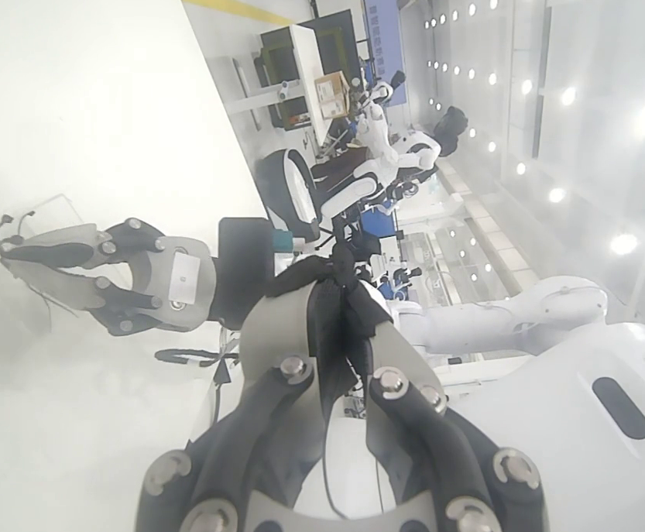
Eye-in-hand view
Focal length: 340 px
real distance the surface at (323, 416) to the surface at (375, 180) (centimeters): 253.5
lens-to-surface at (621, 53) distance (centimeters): 378.5
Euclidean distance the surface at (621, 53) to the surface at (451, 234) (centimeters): 293.8
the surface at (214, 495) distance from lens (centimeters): 6.4
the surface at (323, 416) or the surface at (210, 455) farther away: surface at (323, 416)
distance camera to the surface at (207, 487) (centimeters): 6.5
